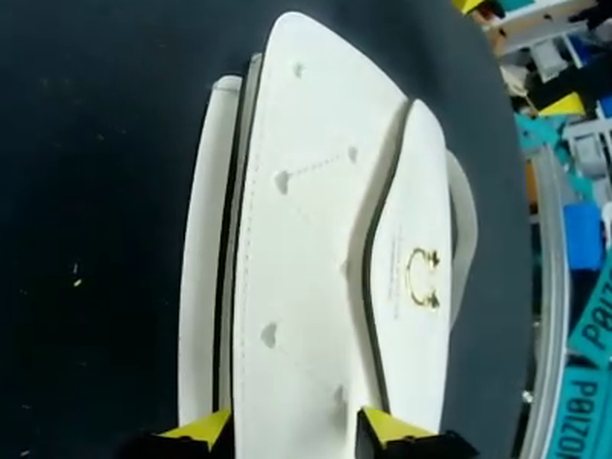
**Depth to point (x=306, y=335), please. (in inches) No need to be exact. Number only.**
4

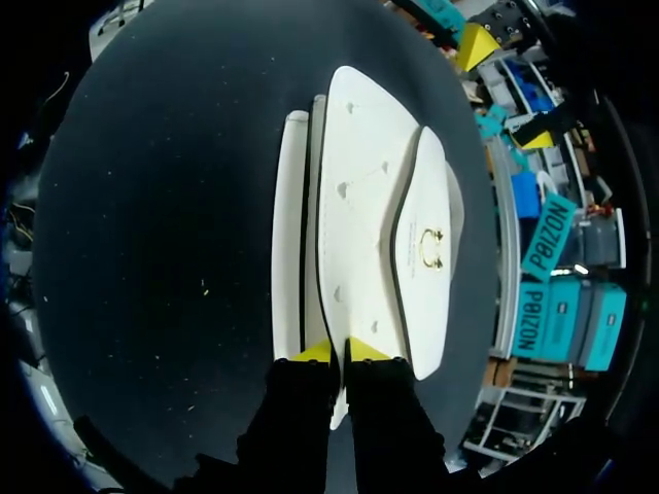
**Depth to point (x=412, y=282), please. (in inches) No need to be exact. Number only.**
5

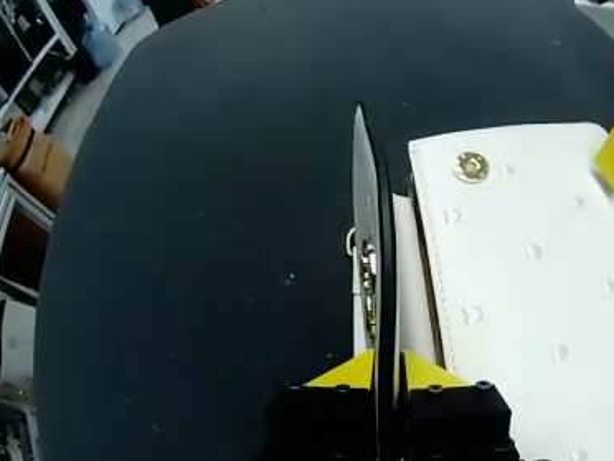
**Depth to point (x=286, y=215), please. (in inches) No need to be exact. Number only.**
10

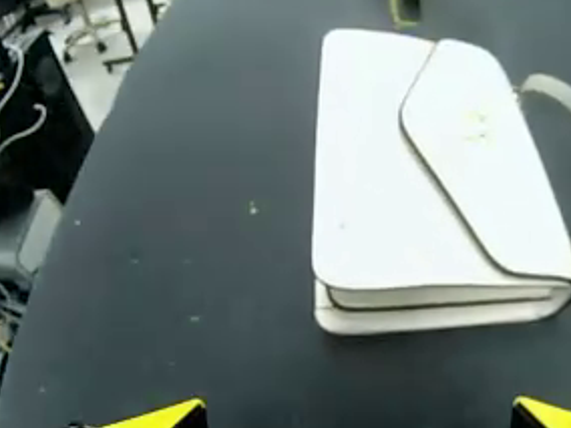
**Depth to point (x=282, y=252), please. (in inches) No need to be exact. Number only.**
10

